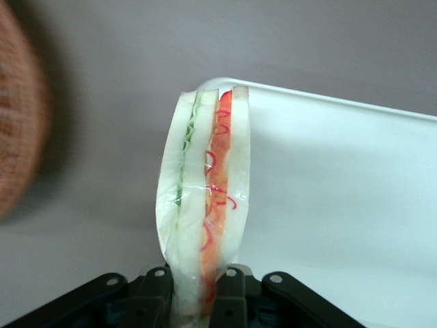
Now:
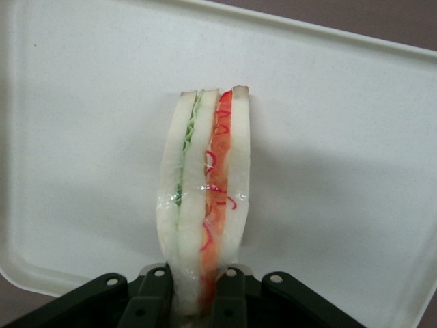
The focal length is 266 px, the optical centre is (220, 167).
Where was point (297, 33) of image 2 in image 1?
[417, 118]
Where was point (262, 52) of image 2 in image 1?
[389, 131]
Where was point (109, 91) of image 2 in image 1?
[268, 160]
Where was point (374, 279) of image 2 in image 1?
out of view
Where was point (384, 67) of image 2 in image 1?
out of view
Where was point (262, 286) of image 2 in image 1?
on the gripper
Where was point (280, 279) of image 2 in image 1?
on the gripper
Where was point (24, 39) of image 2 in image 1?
hidden
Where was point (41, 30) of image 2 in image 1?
hidden
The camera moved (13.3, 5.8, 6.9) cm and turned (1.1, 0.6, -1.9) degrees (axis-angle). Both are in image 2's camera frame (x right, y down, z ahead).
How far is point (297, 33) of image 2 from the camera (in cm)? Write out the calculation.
Match in image 1: (417, 118)
Lens distortion: small
Corrected for the turn = (417, 118) rotated by (-1.1, -0.6, 1.9) degrees = (414, 130)
Shift in x = 414 - 297 = 117 px
Pixels from centre = 414 - 220 = 194 px
Depth = (focal length * move right - pixels from centre * move ahead) / shift = (266 * 13.3 - 194 * 6.9) / 117 = (3537.8 - 1338.6) / 117 = 2199.2 / 117 = 18.8 cm
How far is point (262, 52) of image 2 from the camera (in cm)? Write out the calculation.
Match in image 1: (389, 131)
Lens distortion: small
Corrected for the turn = (389, 131) rotated by (-1.1, -0.6, 1.9) degrees = (386, 142)
Shift in x = 386 - 262 = 124 px
Pixels from centre = 386 - 220 = 166 px
Depth = (focal length * move right - pixels from centre * move ahead) / shift = (266 * 13.3 - 166 * 6.9) / 124 = (3537.8 - 1145.4) / 124 = 2392.4 / 124 = 19.3 cm
